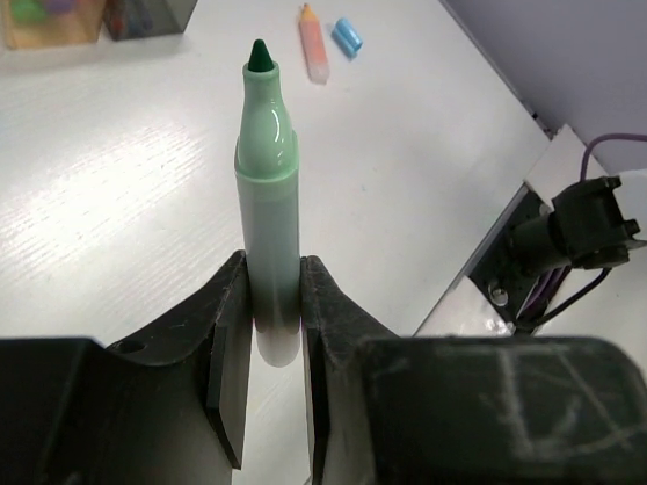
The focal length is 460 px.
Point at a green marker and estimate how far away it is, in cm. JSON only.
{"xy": [267, 159], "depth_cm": 9.2}
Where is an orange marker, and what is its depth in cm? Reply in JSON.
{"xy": [311, 35], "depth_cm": 51.8}
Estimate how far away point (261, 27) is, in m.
0.498
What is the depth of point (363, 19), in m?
0.587
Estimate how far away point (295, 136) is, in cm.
9.8
